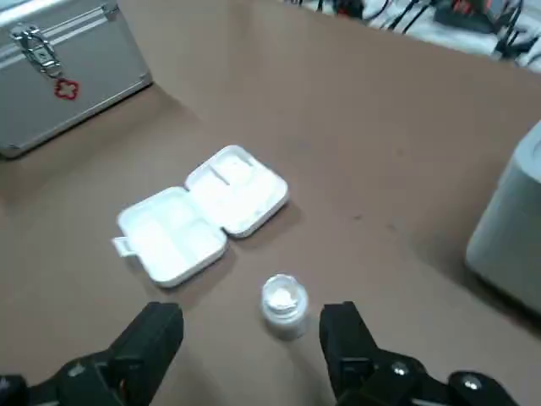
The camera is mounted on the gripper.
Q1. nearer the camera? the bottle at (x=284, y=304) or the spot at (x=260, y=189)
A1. bottle at (x=284, y=304)

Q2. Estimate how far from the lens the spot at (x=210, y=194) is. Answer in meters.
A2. 0.349

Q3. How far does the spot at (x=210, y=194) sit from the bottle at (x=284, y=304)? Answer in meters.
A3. 0.167

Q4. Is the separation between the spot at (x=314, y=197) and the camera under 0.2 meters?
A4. No.

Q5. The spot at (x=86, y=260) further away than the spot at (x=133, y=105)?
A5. No.

